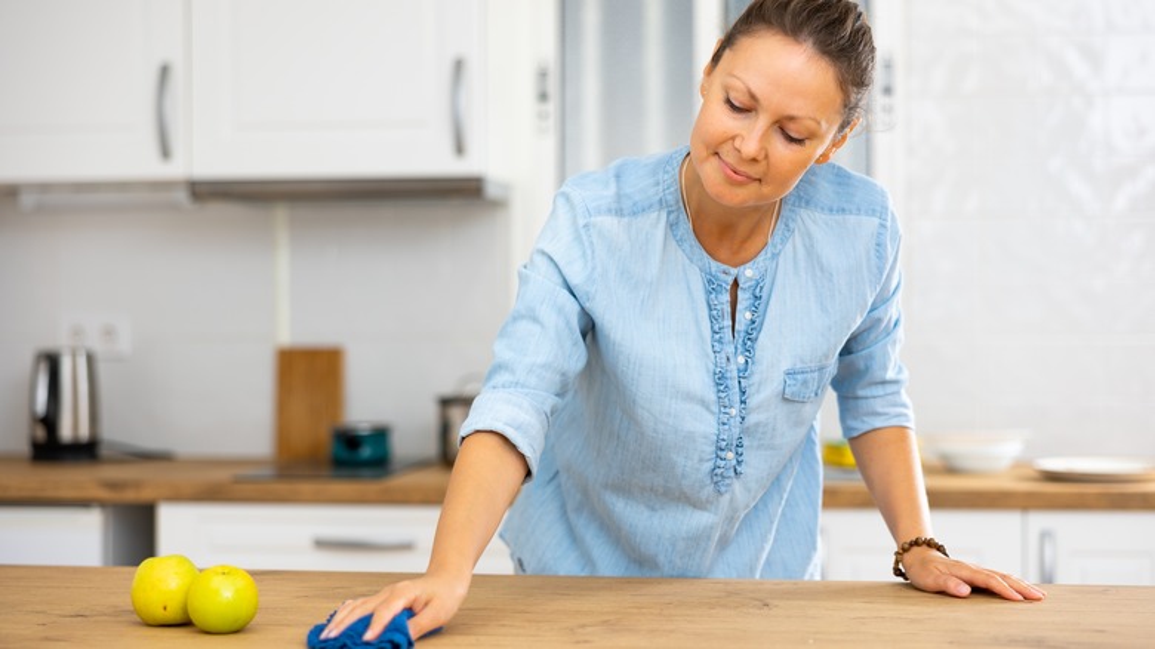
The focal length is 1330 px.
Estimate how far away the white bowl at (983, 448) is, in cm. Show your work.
Edge pixels: (927, 447), (1025, 445)
Actual size: about 20.1 cm
Size in the image = sqrt((1025 - 927)^2 + (447 - 445)^2) = 98 px
Depth = focal length * actual size / size in the image = 1330 * 20.1 / 98 = 272.8 cm
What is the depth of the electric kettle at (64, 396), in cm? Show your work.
Edge pixels: (61, 348), (65, 459)
Actual size: about 25.8 cm
Size in the image = sqrt((65 - 61)^2 + (459 - 348)^2) = 111 px
Depth = focal length * actual size / size in the image = 1330 * 25.8 / 111 = 309.1 cm
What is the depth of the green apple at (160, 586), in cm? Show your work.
Edge pixels: (164, 555), (164, 626)
Actual size: about 7.0 cm
Size in the image = 626 - 555 = 71 px
Depth = focal length * actual size / size in the image = 1330 * 7.0 / 71 = 131.1 cm
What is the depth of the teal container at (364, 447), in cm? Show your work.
Edge pixels: (331, 445), (391, 445)
Actual size: about 13.2 cm
Size in the image = 391 - 331 = 60 px
Depth = focal length * actual size / size in the image = 1330 * 13.2 / 60 = 292.6 cm
